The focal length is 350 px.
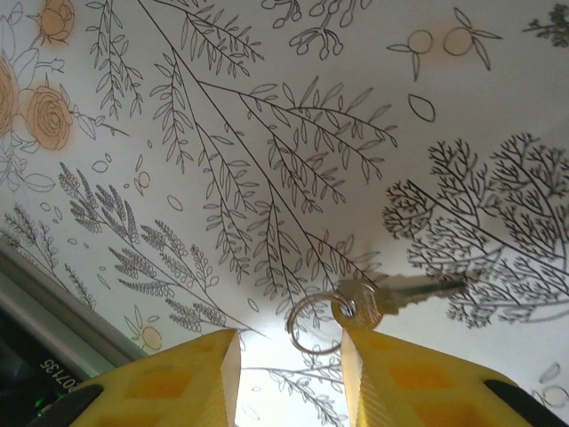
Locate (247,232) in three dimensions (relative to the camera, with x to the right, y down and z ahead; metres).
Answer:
(-0.014, 0.007, 0.120)

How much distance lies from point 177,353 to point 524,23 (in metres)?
0.110

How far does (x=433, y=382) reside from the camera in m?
0.070

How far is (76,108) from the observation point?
141mm

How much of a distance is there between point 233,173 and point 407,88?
60mm

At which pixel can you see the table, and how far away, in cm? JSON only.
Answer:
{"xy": [267, 133], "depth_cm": 11.1}

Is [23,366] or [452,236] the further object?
[23,366]

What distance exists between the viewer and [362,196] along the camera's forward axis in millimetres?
103

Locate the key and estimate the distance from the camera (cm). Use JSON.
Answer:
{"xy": [391, 295], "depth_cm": 10.4}

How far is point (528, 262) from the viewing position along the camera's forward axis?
8.9 cm

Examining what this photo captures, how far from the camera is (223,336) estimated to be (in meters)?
0.084

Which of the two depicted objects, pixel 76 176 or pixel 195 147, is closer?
pixel 195 147

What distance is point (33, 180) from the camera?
15.9 cm

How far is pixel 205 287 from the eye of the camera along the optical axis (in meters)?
0.131

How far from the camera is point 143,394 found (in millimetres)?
64

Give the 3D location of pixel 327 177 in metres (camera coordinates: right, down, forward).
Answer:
(0.012, -0.011, 0.106)

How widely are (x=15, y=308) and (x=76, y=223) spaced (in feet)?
0.244

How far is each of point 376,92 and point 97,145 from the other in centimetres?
11.1

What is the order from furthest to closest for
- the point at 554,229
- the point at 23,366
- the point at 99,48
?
the point at 23,366, the point at 99,48, the point at 554,229
